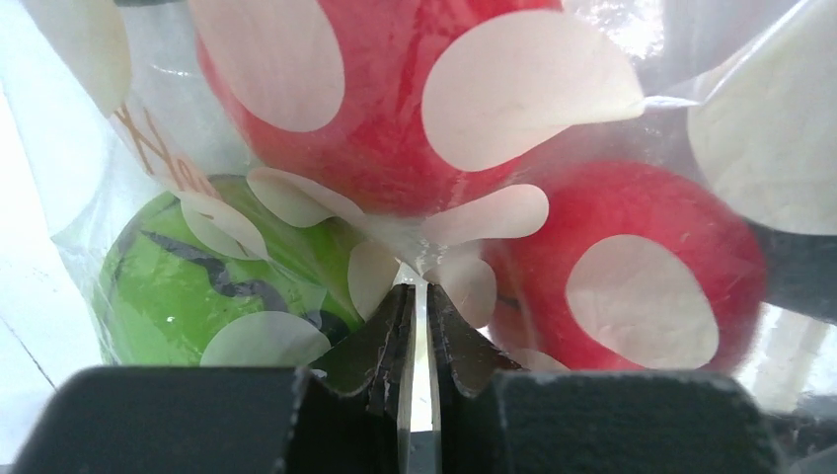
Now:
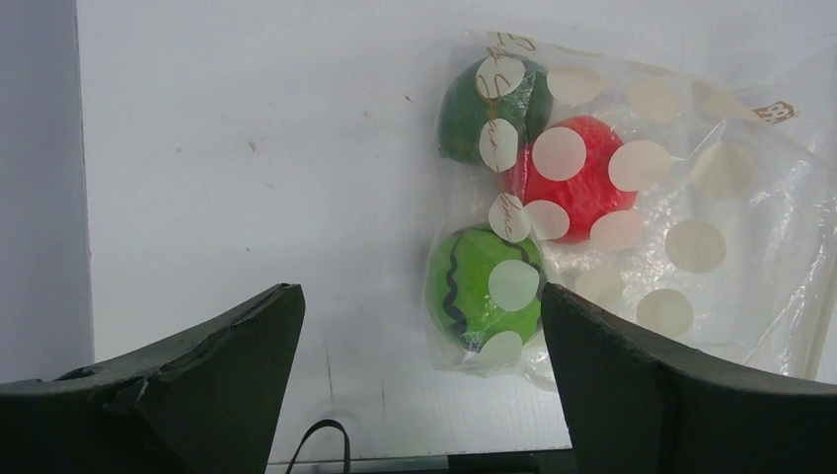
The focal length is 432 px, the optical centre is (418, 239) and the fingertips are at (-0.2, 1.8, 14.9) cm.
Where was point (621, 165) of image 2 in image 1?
[459, 108]
